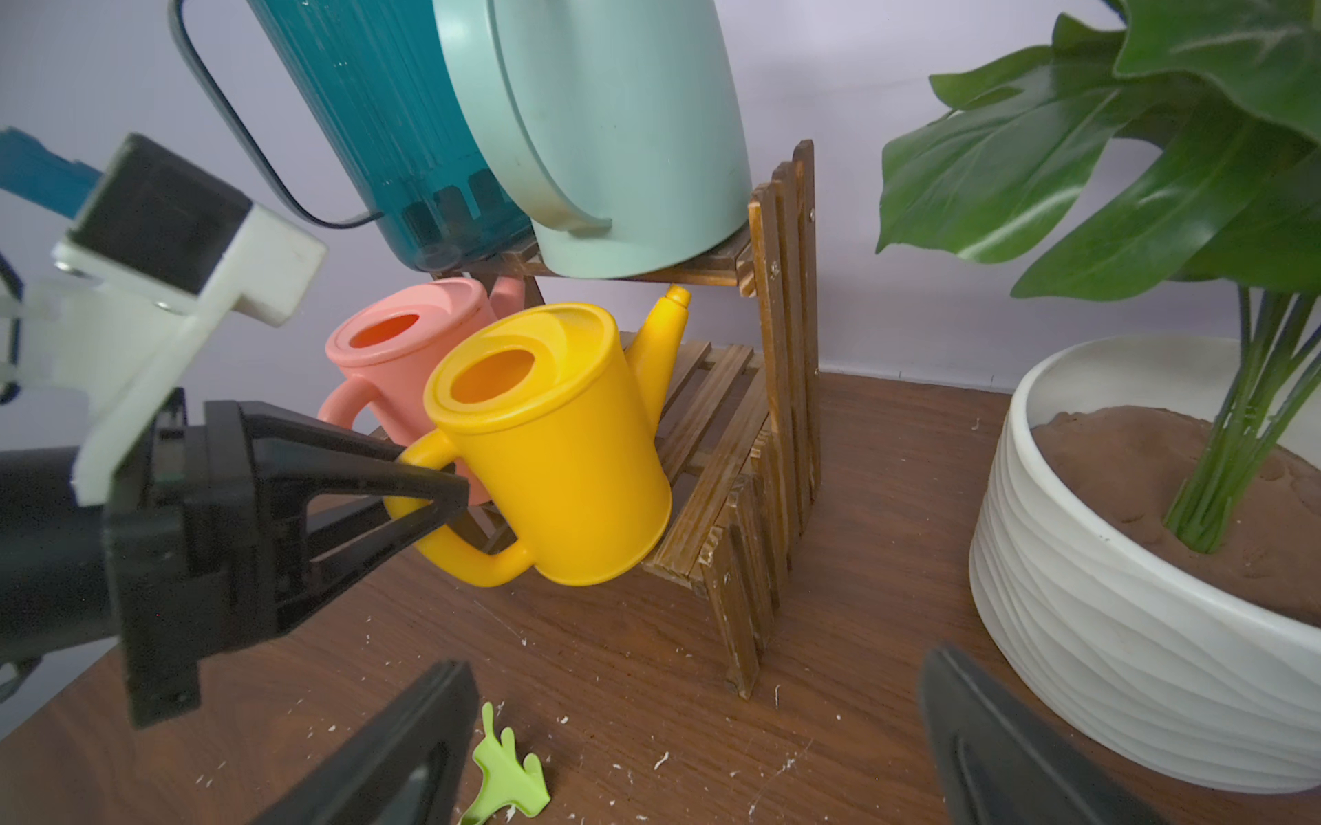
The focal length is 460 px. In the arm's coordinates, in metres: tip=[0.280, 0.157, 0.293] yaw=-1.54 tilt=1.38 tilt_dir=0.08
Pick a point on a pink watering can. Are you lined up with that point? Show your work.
Pink watering can: at (387, 348)
Going straight down, the gripper lands: below the picture
Offset right in the picture ~ -0.174 m
Offset up in the picture ~ 0.187 m
Picture right, in the arm's axes = (cos(yaw), sin(yaw)) = (cos(-1.54), sin(-1.54)) = (0.031, -1.000)
Picture up, in the arm's axes = (-sin(yaw), cos(yaw)) = (1.000, 0.031)
Move = offset right * picture right + offset up * picture up = -0.174 * (0.031, -1.000) + 0.187 * (1.000, 0.031) = (0.182, 0.180) m
New position = tip + move = (0.280, 0.157) + (0.182, 0.180) = (0.462, 0.337) m
Distance to move = sqrt(0.182**2 + 0.180**2) = 0.256 m
Lined up (within 0.02 m)? 0.256 >= 0.02, so no
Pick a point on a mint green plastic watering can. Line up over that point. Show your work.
Mint green plastic watering can: at (594, 87)
Going straight down, the gripper lands: below the picture
Offset right in the picture ~ -0.016 m
Offset up in the picture ~ 0.182 m
Picture right, in the arm's axes = (cos(yaw), sin(yaw)) = (cos(-1.54), sin(-1.54)) = (0.031, -1.000)
Picture up, in the arm's axes = (-sin(yaw), cos(yaw)) = (1.000, 0.031)
Move = offset right * picture right + offset up * picture up = -0.016 * (0.031, -1.000) + 0.182 * (1.000, 0.031) = (0.182, 0.022) m
New position = tip + move = (0.280, 0.157) + (0.182, 0.022) = (0.462, 0.179) m
Distance to move = sqrt(0.182**2 + 0.022**2) = 0.183 m
Lined up before the move (within 0.02 m)? 0.183 >= 0.02, so no
